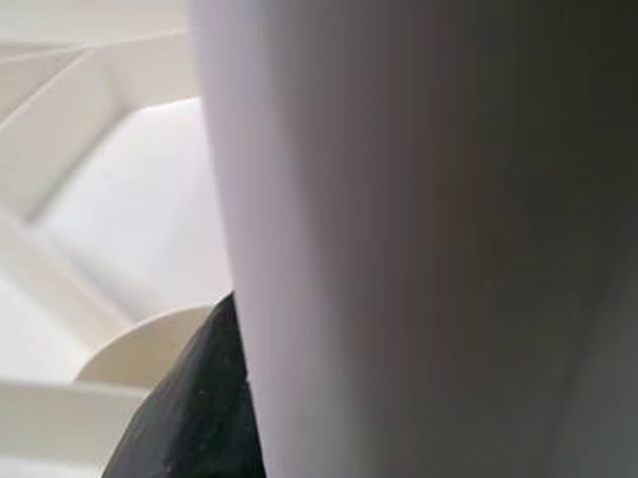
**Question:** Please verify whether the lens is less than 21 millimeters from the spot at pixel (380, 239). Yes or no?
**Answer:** no

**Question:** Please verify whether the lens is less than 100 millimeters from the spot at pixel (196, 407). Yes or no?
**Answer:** yes

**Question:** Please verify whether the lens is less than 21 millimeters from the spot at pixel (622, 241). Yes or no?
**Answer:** no

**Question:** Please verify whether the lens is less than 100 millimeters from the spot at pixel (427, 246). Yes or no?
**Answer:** yes

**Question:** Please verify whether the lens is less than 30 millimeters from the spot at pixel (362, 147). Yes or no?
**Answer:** no

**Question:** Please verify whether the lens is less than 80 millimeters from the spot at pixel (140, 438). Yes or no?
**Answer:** yes

